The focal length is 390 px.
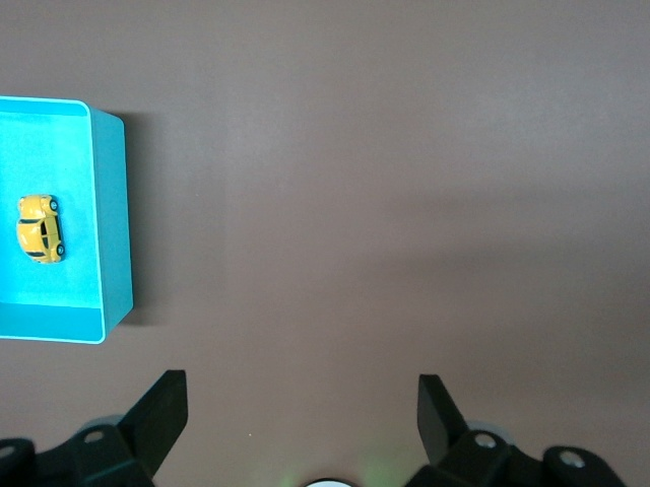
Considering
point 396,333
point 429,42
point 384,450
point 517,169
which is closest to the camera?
point 429,42

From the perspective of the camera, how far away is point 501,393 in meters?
0.67

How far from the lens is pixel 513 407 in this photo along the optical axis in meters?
0.67

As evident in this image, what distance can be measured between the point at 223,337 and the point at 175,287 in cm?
11.3

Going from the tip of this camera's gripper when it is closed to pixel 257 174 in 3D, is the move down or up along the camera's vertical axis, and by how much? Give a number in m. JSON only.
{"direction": "up", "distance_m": 0.173}

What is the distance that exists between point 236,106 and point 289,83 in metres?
0.09

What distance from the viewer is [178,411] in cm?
14.4

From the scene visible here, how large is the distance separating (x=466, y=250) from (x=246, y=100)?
1.317 ft

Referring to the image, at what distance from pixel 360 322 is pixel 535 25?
19.78 inches

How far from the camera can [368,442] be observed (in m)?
0.69

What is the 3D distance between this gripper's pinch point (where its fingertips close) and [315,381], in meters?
0.53

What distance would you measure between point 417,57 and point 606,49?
0.877 ft

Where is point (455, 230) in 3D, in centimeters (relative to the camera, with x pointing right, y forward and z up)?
(19.7, 60.8, 2.6)

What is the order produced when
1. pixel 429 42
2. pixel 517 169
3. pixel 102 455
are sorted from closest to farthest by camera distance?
pixel 102 455 < pixel 429 42 < pixel 517 169

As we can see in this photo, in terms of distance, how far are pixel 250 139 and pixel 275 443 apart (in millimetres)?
518

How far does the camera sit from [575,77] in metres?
0.56

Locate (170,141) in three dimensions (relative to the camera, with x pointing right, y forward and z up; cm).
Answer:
(-23.5, 58.2, 15.8)

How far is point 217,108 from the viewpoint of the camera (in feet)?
1.87

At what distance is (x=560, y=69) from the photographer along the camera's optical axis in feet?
1.83

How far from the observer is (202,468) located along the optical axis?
701mm

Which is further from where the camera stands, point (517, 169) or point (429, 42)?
point (517, 169)

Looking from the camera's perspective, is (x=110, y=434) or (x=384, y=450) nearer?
(x=110, y=434)

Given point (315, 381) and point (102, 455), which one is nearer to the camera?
point (102, 455)

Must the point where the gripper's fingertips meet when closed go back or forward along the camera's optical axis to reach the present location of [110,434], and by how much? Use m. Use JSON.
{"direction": "back", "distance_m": 0.060}

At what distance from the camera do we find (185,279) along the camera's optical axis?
62.6 centimetres

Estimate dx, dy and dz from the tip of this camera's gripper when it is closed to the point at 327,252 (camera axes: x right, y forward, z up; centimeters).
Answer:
(0.9, 45.1, 5.6)

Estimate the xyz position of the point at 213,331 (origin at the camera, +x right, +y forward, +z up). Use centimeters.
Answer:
(-18.8, 64.5, -13.7)
